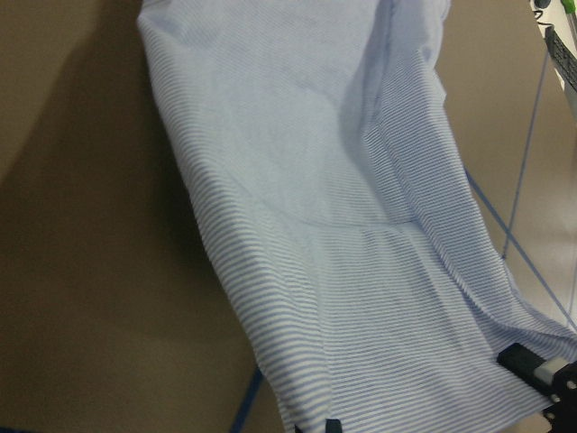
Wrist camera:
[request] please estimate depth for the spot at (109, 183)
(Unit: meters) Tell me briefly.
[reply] About 0.237 meters.
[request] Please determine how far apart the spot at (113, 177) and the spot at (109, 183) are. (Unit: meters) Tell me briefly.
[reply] About 0.004 meters apart.
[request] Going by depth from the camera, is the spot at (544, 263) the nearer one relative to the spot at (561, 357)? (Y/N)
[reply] N
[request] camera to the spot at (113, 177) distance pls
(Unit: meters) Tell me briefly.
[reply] About 0.238 meters.
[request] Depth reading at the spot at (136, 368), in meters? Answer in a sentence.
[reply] That's 0.247 meters.
